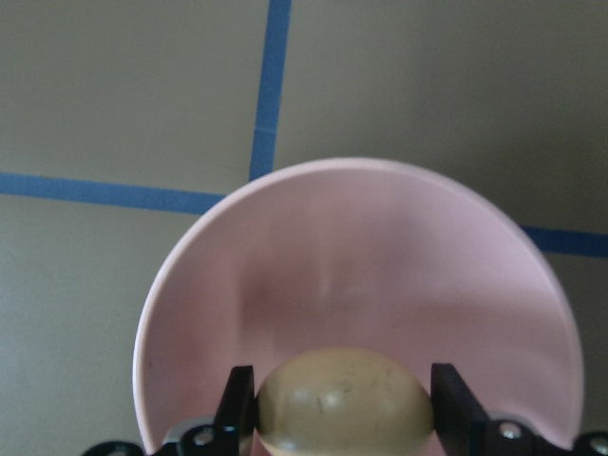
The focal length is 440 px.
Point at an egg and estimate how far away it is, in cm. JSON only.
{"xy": [336, 401], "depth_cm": 13.8}
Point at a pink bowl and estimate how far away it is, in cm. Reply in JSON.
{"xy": [378, 256], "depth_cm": 18.2}
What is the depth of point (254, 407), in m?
0.147
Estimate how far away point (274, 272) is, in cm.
18.2
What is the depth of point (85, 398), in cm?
20.2
